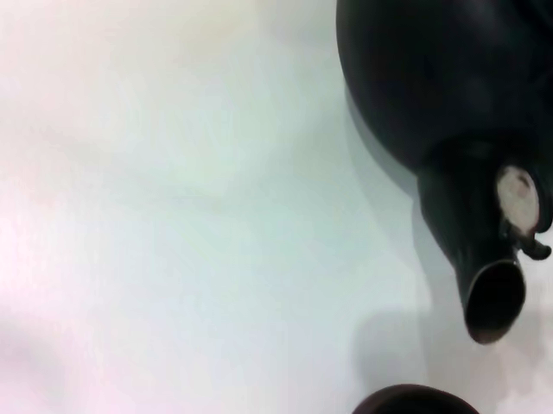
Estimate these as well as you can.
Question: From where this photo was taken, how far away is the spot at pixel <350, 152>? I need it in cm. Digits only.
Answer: 20.3

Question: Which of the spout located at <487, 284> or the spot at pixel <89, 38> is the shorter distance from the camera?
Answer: spout located at <487, 284>

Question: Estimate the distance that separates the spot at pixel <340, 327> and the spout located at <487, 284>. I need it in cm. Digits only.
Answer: 8.2

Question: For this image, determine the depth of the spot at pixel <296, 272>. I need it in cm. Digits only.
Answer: 19.3

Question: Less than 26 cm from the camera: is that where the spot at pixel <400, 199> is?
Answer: yes

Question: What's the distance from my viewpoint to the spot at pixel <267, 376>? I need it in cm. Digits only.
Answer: 18.7

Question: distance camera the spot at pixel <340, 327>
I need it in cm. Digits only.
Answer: 19.3

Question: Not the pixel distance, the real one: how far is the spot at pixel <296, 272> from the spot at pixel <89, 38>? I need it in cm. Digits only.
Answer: 11.6

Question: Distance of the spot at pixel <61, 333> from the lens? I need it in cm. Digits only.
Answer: 17.9

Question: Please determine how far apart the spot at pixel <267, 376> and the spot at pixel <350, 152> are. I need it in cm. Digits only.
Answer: 8.9

